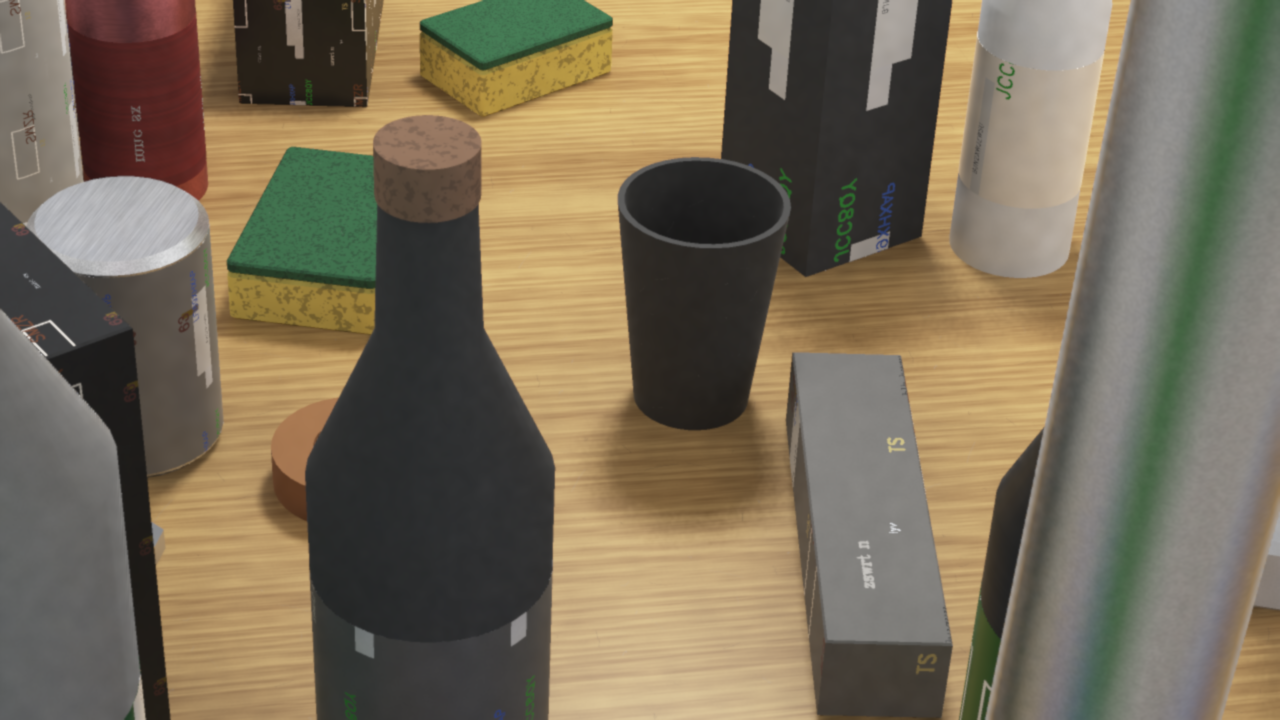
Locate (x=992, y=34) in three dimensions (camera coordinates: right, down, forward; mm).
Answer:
(164, -152, 1113)

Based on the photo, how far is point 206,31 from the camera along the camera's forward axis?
1.346m

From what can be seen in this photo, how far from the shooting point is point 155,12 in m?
1.124

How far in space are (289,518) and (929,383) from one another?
30.2 centimetres

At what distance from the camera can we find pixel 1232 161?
428mm

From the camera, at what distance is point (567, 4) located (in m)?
1.317

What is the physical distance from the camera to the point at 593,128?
1.275m

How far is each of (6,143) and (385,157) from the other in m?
0.475

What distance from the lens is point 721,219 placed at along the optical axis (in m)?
1.061

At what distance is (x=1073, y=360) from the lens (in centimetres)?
47.5

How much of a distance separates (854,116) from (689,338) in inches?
6.55

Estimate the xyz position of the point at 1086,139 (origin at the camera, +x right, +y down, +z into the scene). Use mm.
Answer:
(214, -106, 1145)

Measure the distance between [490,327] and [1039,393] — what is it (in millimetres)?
256

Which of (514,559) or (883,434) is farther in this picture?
(883,434)

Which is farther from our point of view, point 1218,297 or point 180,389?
point 180,389

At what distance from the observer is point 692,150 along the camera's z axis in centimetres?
126.1

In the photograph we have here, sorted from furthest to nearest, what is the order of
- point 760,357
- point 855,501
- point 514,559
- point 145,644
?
1. point 760,357
2. point 855,501
3. point 145,644
4. point 514,559
